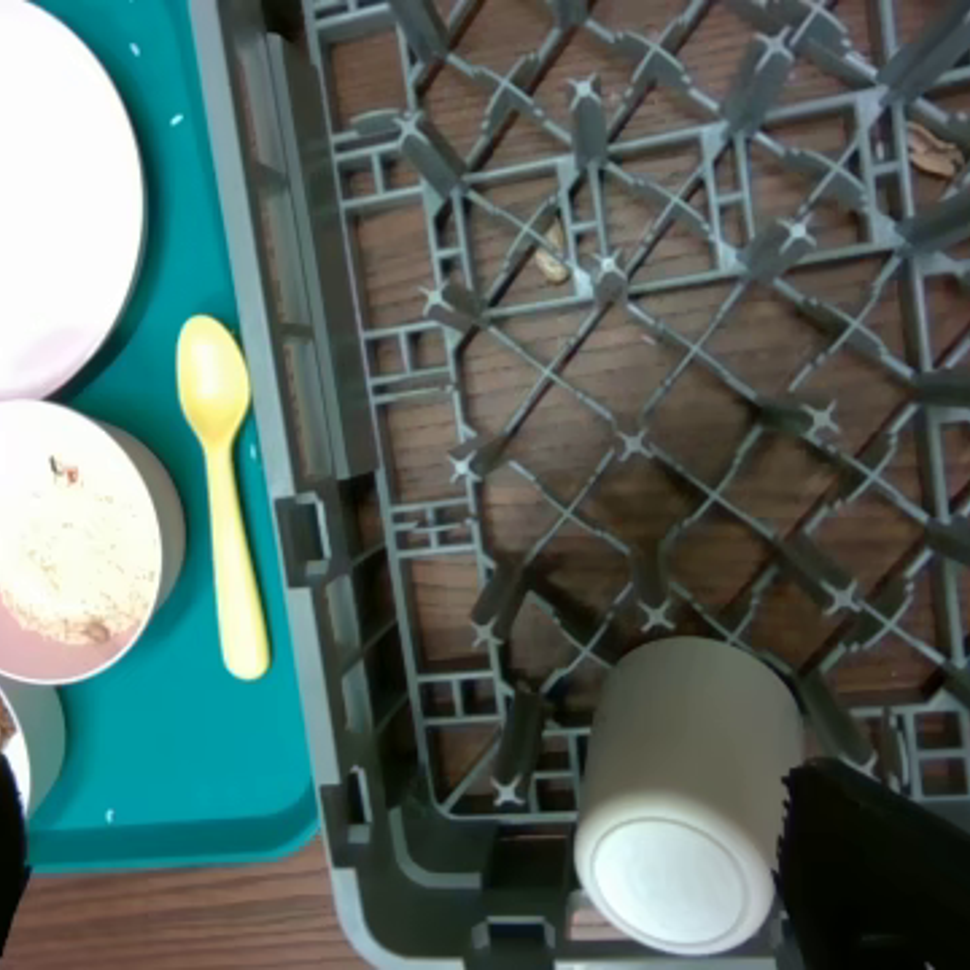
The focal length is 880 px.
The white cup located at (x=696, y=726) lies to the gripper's right.
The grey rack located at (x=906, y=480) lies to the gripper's right.
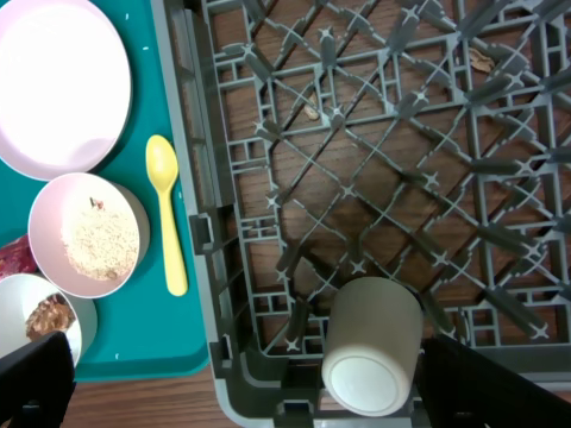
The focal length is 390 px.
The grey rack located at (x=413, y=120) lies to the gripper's right.
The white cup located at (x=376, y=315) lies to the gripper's right.
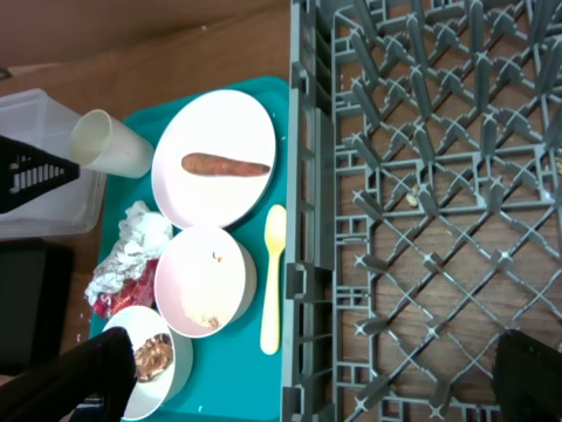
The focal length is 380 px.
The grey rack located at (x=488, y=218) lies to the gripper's right.
